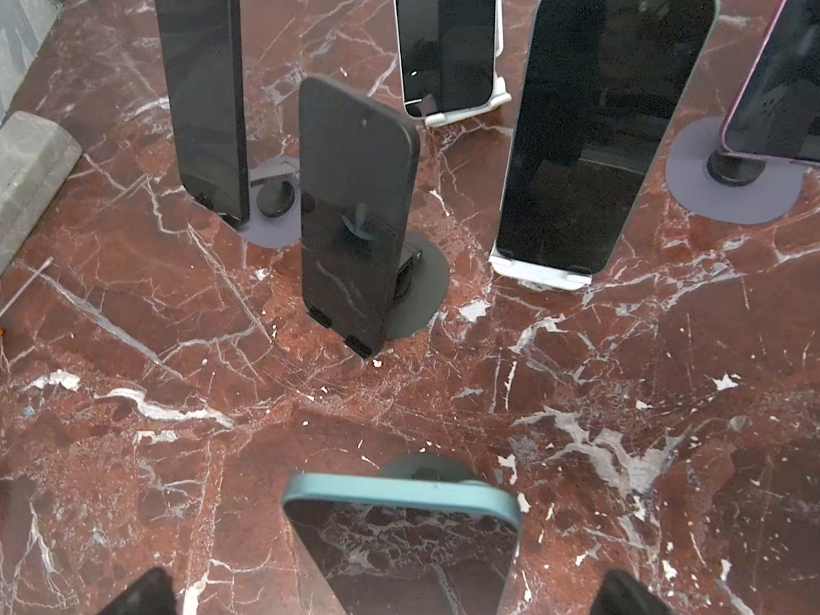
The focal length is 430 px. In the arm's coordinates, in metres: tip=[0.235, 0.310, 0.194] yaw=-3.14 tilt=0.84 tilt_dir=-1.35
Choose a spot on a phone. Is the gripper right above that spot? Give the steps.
Phone: at (620, 32)
Spot straight below the gripper: (413, 563)
Gap right in the image ≈ 0.098 m
Gap up in the image ≈ 0.198 m
Image right, in the arm's axes = (cos(yaw), sin(yaw)) = (cos(-3.14), sin(-3.14)) = (-1.000, -0.002)
Image up, in the arm's axes = (-sin(yaw), cos(yaw)) = (0.002, -1.000)
Move = gap right · image right + gap up · image up = 0.098 · (-1.000, -0.002) + 0.198 · (0.002, -1.000) = (-0.098, -0.198) m
Goal = tip + move = (0.235, 0.310) + (-0.098, -0.198) = (0.137, 0.112) m
Distance to move = √((-0.098)² + (-0.198)²) = 0.221 m
Lined up (within 0.02 m)? 0.221 ≥ 0.02, so no
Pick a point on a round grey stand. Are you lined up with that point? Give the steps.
Round grey stand: at (415, 310)
Spot straight below the gripper: (413, 563)
Gap right in the image ≈ -0.015 m
Gap up in the image ≈ 0.146 m
Image right, in the arm's axes = (cos(yaw), sin(yaw)) = (cos(-3.14), sin(-3.14)) = (-1.000, -0.002)
Image up, in the arm's axes = (-sin(yaw), cos(yaw)) = (0.002, -1.000)
Move = gap right · image right + gap up · image up = -0.015 · (-1.000, -0.002) + 0.146 · (0.002, -1.000) = (0.015, -0.146) m
Goal = tip + move = (0.235, 0.310) + (0.015, -0.146) = (0.250, 0.164) m
Distance to move = √(0.015² + (-0.146)²) = 0.147 m
Lined up (within 0.02 m)? 0.147 ≥ 0.02, so no
